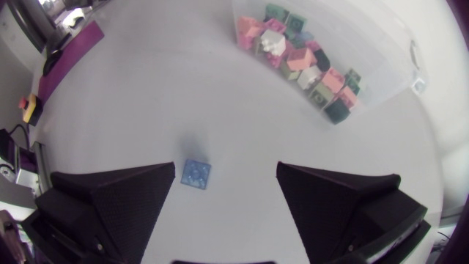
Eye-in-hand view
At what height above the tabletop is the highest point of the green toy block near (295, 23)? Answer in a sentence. Its top is 127 mm up.
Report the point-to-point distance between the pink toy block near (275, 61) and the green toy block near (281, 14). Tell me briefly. ~92 mm
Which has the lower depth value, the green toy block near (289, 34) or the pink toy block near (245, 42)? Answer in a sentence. The closer one is the green toy block.
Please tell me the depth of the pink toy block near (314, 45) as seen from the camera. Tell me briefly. About 161 mm from the camera.
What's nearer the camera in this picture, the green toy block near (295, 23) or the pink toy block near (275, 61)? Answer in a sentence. The nearer one is the green toy block.
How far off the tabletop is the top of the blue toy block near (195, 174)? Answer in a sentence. Its top is 23 mm up.
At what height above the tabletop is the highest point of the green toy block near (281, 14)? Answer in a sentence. Its top is 125 mm up.
